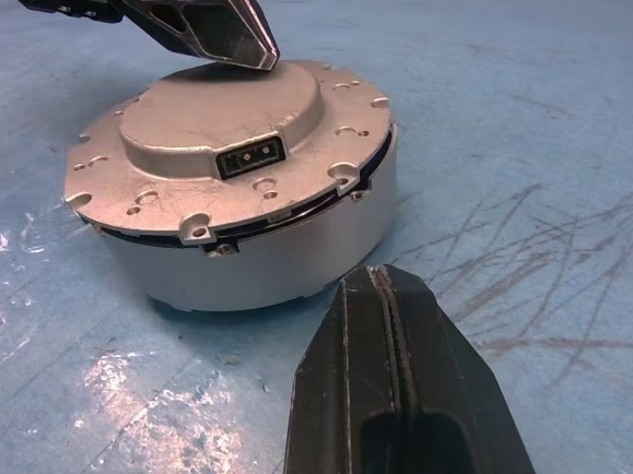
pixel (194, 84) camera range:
131 mm
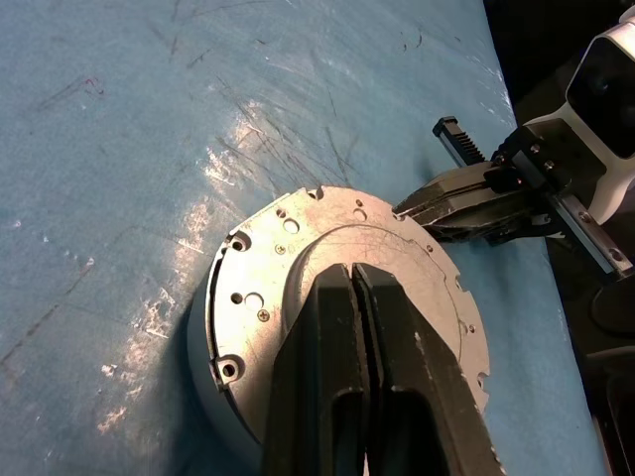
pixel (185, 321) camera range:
128 mm
